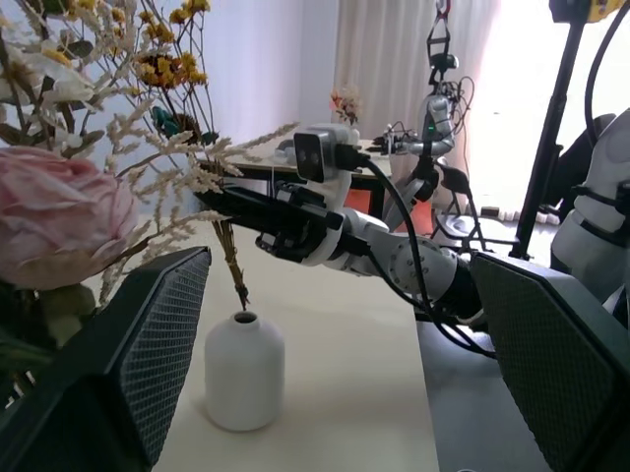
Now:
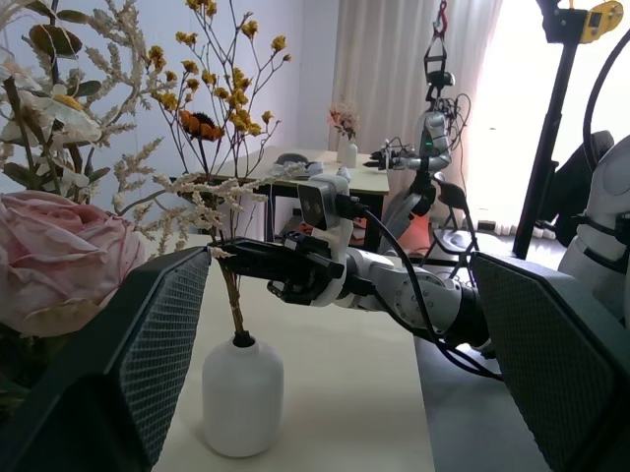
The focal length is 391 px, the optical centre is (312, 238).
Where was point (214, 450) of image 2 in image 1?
[216, 425]
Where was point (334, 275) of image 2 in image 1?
moved
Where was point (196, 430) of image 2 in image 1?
[198, 404]
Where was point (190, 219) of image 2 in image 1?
[185, 182]
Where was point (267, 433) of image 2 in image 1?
[268, 407]
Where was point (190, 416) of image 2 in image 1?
[193, 393]
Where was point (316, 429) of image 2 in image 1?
[317, 404]
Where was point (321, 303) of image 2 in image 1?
moved
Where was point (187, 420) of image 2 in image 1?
[190, 396]
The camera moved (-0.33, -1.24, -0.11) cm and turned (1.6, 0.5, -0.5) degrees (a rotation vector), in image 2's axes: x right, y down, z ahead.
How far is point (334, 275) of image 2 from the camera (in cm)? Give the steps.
In image 1: it moved, so can't triangulate
Depth ~ 36.2 cm
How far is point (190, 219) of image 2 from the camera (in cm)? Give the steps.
In image 1: (185, 182)
Lens distortion: small
Without the rotation = (185, 182) rotated by (-1.6, -0.5, 0.5) degrees = (182, 192)
Disparity in y = 192 - 219 = -27 px
Pixels from centre = 192 - 238 = -46 px
Depth = (focal length * move down - pixels from centre * move ahead) / disparity = (391 * (-1.24) - (-46) * (-0.11)) / (-27) = (-484.84 - 5.06) / (-27) = -489.9 / (-27) = 18.1 cm
